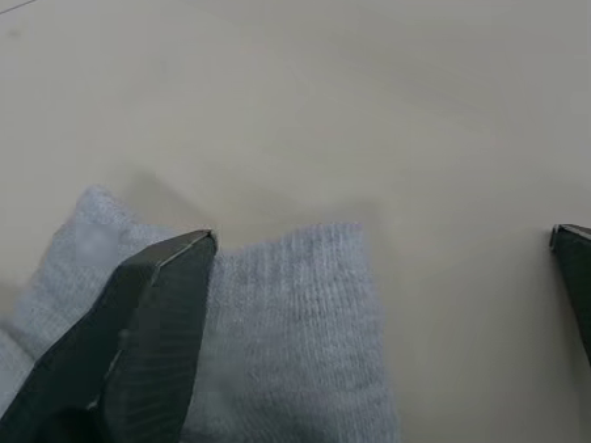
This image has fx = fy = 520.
Question: So how far away from us is the light grey socks located at 288,375 in this picture? Answer in centimetres. Answer in JSON.
Answer: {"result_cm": 8.3}

Question: Depth of point 524,277 from the viewer? Answer in centimetres. Answer in JSON.
Answer: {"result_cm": 9.5}

Question: Looking at this photo, what's the depth of point 140,239? Answer in centimetres. Answer in JSON.
Answer: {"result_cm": 10.3}

Question: Find the depth of point 232,303. Answer in centimetres. Answer in JSON.
Answer: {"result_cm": 9.4}

Question: i need the depth for point 212,442
Answer in centimetres. Answer in JSON.
Answer: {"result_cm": 8.8}

Question: Camera-to-point 401,198 range? Answer in centimetres. Answer in JSON.
Answer: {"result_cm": 10.6}

Question: Camera distance of point 303,442? Answer in centimetres. Answer in JSON.
Answer: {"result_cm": 8.1}

Question: How far is point 556,252 from where the picture was taken? Answer in centimetres. Answer in JSON.
Answer: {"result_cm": 9.7}

